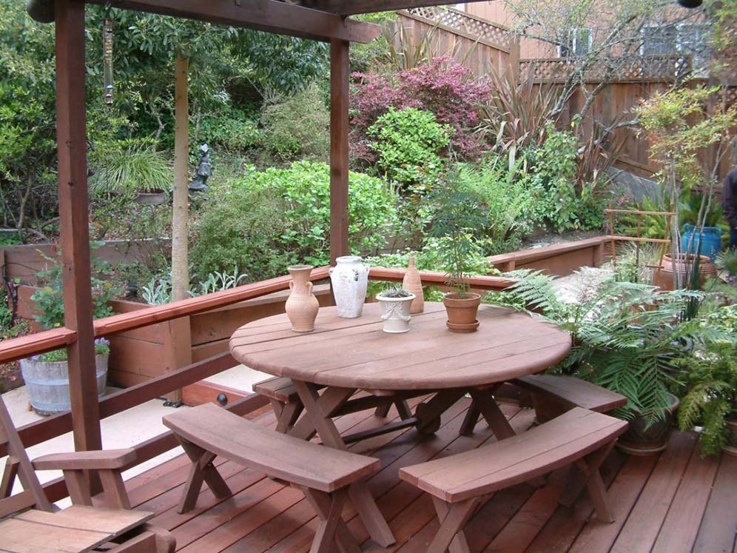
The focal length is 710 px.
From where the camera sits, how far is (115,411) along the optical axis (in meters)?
2.81

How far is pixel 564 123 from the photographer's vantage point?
959 cm

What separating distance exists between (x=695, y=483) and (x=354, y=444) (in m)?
1.39

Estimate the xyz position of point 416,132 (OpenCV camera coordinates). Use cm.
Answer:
(57, -170, 833)

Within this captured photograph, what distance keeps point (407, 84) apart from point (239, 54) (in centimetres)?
407

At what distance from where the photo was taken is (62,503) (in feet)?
11.1

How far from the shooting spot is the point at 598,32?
9.25 metres

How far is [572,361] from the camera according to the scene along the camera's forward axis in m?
3.05

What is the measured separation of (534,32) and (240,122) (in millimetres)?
4719

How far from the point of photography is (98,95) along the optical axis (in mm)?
5715

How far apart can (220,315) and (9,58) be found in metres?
2.37

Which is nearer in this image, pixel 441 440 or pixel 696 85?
pixel 441 440

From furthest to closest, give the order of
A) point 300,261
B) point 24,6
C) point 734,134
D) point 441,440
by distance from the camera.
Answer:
point 734,134, point 300,261, point 24,6, point 441,440

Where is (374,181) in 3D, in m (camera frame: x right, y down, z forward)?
(0.05, -0.84, 6.18)

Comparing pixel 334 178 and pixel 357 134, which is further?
pixel 357 134

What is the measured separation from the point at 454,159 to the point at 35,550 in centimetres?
729

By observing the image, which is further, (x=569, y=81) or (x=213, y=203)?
(x=569, y=81)

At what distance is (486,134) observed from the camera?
9.21 m

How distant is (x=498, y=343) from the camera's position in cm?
261

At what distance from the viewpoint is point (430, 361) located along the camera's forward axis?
2.37m

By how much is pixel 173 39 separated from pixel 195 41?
0.52ft

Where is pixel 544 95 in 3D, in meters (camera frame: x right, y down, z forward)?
(2.41, -2.48, 9.70)

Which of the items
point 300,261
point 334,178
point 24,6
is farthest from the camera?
point 300,261
